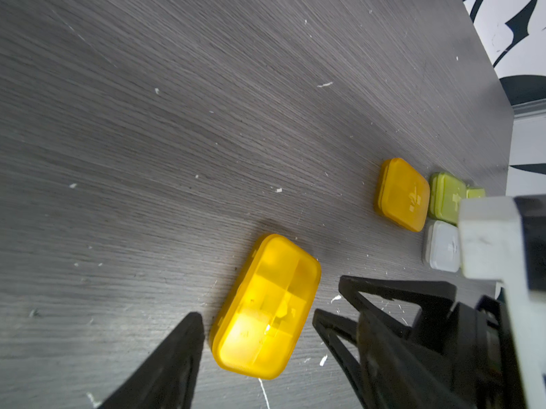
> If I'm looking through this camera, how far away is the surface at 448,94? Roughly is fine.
The range from the camera to the surface at 448,94 is 398 mm.
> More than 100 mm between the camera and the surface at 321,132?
Yes.
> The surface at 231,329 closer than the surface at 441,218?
Yes.
